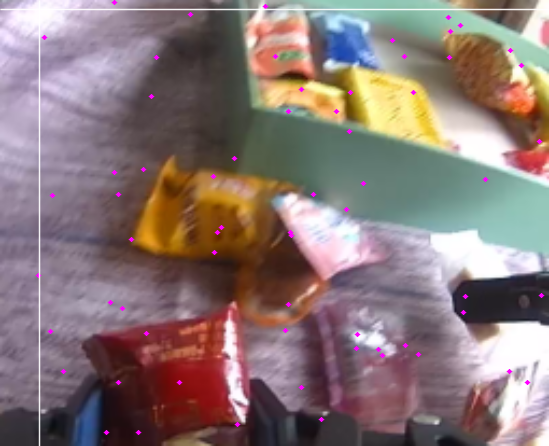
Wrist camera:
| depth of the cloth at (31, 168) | 231mm |
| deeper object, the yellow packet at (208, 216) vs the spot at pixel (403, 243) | the spot at pixel (403, 243) |
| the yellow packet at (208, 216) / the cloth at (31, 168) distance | 98mm |
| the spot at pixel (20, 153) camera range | 232mm |
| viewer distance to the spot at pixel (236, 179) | 232mm |
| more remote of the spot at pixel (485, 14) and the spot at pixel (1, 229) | the spot at pixel (485, 14) |
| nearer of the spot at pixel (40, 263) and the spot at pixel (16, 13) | the spot at pixel (40, 263) |
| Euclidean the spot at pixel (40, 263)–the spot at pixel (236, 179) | 96mm |
